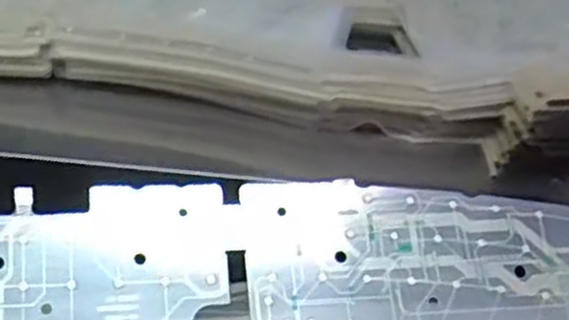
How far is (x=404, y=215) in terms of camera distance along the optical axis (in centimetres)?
33.3

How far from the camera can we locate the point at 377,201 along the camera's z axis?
0.331 m

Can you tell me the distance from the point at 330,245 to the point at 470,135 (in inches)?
5.98

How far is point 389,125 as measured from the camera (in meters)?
0.430

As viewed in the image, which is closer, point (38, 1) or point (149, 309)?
point (149, 309)

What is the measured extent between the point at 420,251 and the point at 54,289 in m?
0.149

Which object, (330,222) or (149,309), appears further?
(330,222)

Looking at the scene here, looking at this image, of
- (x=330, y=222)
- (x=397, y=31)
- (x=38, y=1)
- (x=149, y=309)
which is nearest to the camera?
(x=149, y=309)

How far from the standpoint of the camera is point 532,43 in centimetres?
45.0

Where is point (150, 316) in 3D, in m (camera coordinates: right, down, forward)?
(-0.051, 0.060, 0.294)

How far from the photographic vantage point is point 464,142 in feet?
1.445

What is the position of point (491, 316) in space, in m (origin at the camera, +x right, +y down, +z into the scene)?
(0.082, 0.063, 0.324)

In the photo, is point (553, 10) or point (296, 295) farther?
point (553, 10)

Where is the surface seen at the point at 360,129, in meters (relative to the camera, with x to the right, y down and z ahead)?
(0.041, -0.017, 0.439)

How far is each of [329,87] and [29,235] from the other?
176 mm

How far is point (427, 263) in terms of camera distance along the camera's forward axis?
1.078 feet

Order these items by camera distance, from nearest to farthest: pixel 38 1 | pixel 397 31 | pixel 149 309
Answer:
pixel 149 309
pixel 38 1
pixel 397 31

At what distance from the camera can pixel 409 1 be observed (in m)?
0.455

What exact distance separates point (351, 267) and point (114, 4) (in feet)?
0.629

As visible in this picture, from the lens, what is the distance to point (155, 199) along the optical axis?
310mm

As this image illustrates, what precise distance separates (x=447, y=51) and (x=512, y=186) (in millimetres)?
80

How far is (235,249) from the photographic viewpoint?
313 mm

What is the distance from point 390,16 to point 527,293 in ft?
0.601
